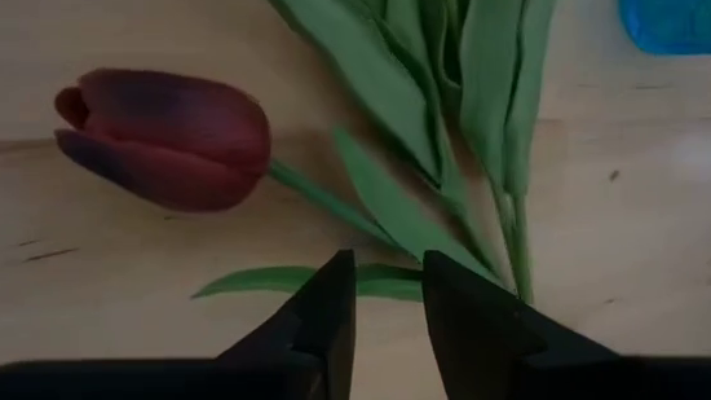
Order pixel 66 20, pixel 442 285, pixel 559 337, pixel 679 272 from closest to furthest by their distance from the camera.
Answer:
pixel 559 337
pixel 442 285
pixel 66 20
pixel 679 272

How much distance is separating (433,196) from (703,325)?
0.715 feet

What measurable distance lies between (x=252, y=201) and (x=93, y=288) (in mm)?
52

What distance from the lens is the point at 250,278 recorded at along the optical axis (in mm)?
139

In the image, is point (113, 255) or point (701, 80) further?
point (701, 80)

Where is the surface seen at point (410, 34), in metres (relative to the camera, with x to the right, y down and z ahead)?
(0.018, -0.054, 0.135)

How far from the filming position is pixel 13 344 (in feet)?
0.383

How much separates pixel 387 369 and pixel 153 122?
128 millimetres

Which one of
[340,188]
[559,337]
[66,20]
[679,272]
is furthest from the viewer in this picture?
[679,272]

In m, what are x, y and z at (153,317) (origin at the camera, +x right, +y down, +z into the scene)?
(-0.063, 0.037, 0.130)

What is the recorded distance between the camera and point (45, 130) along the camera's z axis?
0.359 feet

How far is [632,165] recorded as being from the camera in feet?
0.657

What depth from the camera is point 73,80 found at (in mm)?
109

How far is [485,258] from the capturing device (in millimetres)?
172

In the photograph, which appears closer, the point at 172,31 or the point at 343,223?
the point at 172,31

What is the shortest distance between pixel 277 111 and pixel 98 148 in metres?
0.054

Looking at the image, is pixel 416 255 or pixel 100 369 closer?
pixel 100 369

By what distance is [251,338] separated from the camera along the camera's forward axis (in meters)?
0.062

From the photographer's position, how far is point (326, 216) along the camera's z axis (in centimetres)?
14.5

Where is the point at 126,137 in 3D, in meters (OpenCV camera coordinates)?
(-0.051, -0.014, 0.092)

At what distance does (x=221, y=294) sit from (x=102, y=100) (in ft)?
0.233

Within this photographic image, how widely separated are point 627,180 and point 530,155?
0.064 m

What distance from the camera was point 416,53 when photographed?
5.38 inches
